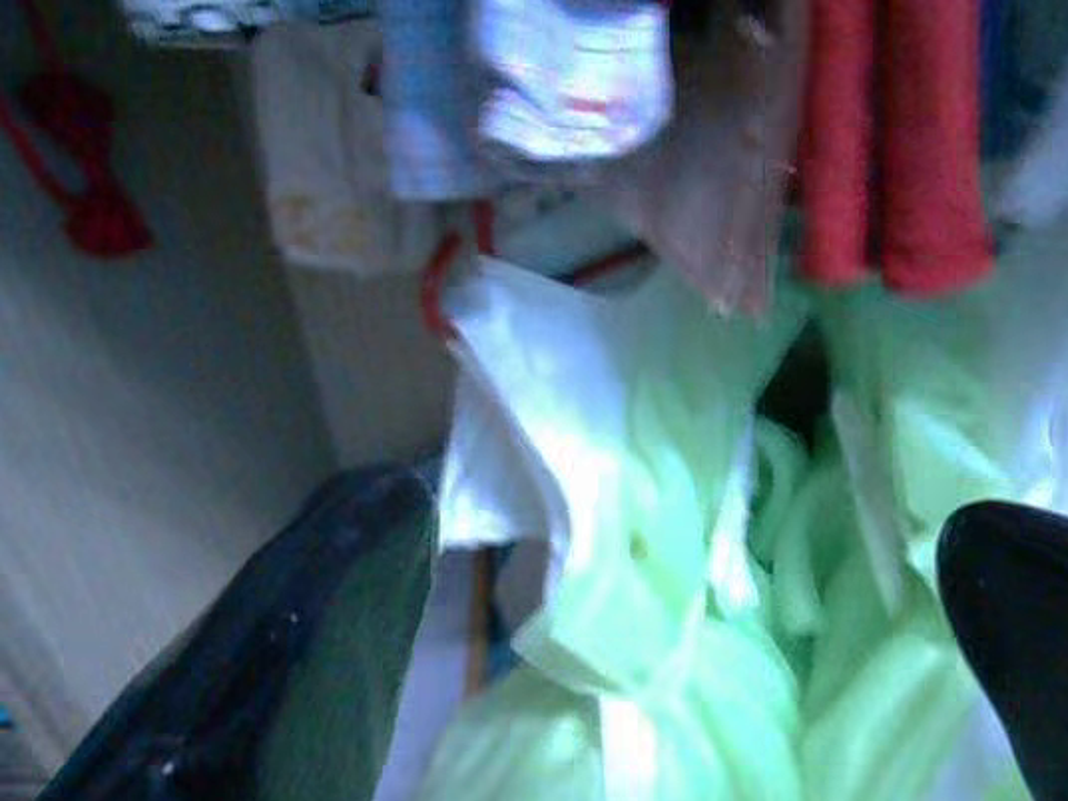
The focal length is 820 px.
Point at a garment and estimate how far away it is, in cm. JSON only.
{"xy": [891, 200], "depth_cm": 21.9}
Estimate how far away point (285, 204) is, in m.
0.458
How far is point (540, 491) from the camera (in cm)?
35.2
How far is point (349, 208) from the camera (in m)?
0.462
